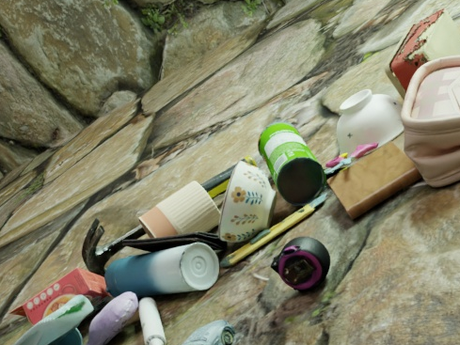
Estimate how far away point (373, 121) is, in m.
1.208
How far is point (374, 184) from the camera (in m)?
1.064
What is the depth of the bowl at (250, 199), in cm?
118.7
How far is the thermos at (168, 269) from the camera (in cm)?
122.0
